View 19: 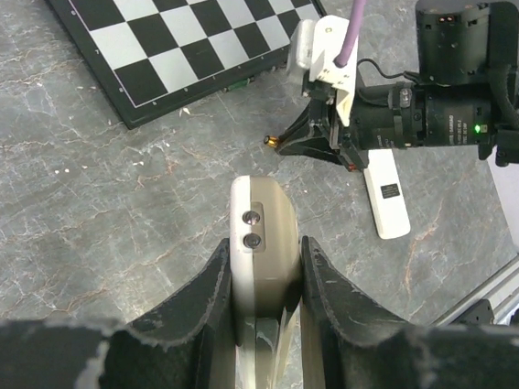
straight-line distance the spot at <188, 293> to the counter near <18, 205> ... 25.5 cm.
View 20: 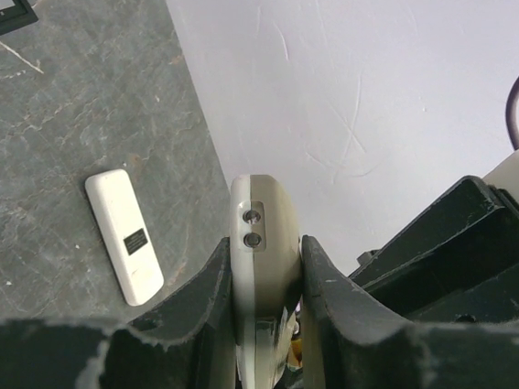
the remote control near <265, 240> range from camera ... 11.4 cm.
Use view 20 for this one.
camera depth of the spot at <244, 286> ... 11.1 cm.
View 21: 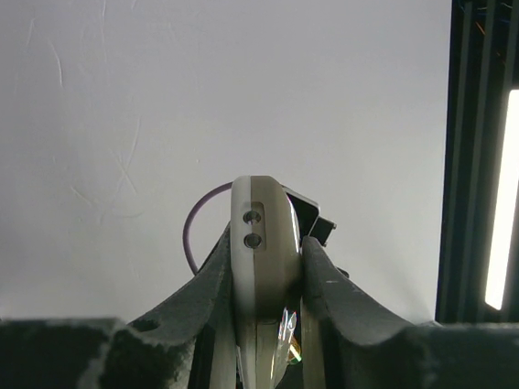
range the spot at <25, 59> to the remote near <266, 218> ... 64.0 cm.
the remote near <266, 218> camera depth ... 11.7 cm.
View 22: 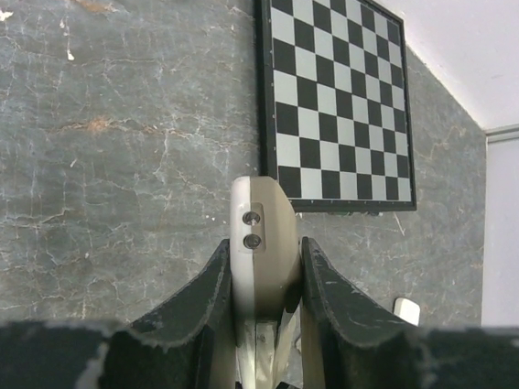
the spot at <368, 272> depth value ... 55.2 cm.
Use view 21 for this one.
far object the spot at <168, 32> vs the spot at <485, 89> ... The spot at <485, 89>.
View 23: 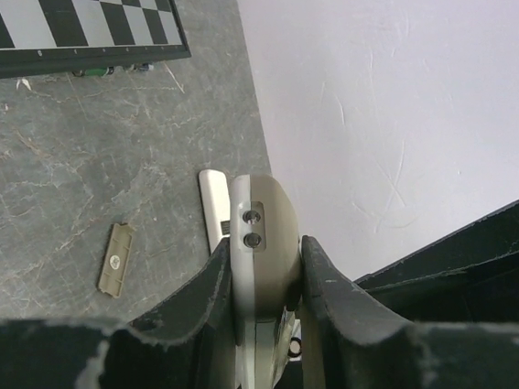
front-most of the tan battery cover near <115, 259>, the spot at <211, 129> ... The tan battery cover near <115, 259>.
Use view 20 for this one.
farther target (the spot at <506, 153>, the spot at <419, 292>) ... The spot at <506, 153>.
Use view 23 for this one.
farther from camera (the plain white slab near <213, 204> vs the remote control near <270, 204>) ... The plain white slab.
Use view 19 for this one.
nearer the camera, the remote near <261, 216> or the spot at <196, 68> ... The remote near <261, 216>.
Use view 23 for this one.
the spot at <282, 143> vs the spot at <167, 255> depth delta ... 46.3 cm.
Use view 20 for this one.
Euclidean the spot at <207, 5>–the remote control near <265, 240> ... 65.9 cm.
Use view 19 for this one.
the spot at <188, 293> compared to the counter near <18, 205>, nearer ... The spot at <188, 293>.
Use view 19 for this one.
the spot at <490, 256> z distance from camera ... 65.6 cm.
